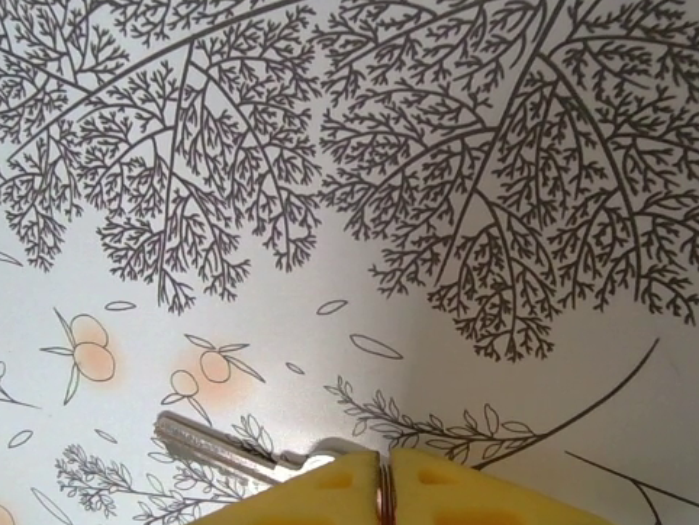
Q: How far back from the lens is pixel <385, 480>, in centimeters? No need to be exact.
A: 8 centimetres
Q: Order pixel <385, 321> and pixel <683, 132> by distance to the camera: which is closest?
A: Pixel <683, 132>
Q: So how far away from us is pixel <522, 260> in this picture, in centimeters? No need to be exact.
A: 8 centimetres
